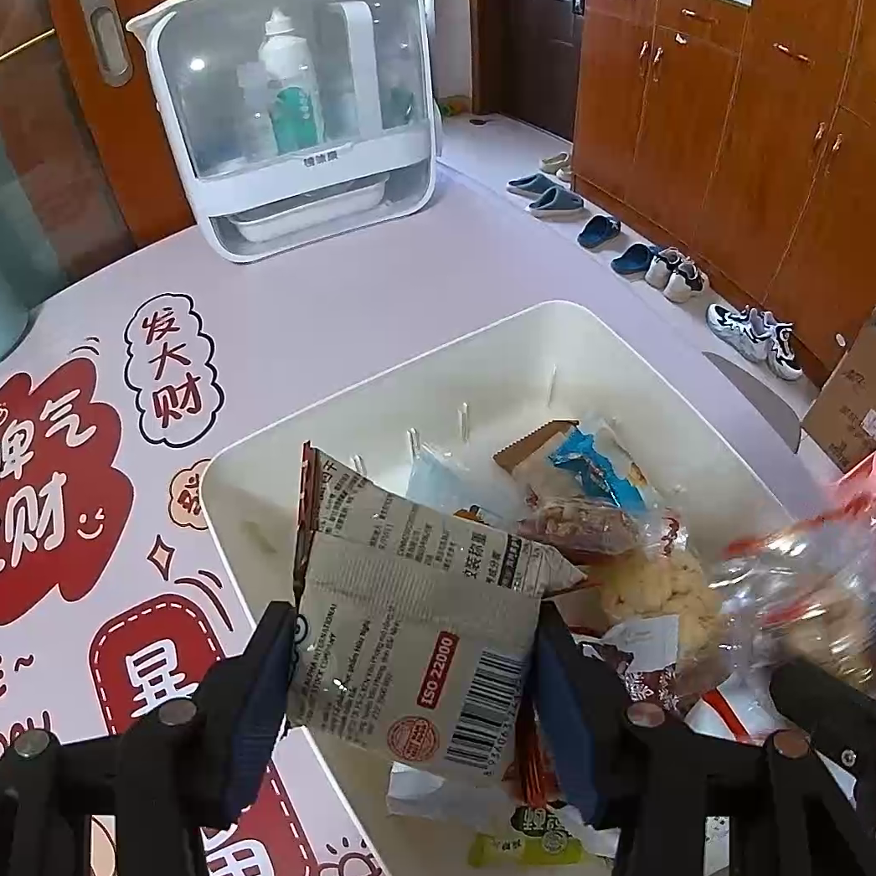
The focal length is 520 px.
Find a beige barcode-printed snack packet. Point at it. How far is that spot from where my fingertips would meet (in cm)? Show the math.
Where the fingertips would meet: pixel (402, 619), depth ≈ 13.1 cm
Beige barcode-printed snack packet: pixel (418, 603), depth ≈ 10.2 cm
Ahead = object depth - fingertip depth = 10.2 - 13.1 = -2.9 cm
Right of the fingertips ≈ 0.3 cm
Down from the fingertips ≈ -1.1 cm
Distance = √(ahead² + right² + down²) = √((-2.9)² + 0.3² + (-1.1)²) = 3.1 cm
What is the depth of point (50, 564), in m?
0.315
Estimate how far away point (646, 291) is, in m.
1.511
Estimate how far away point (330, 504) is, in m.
0.108
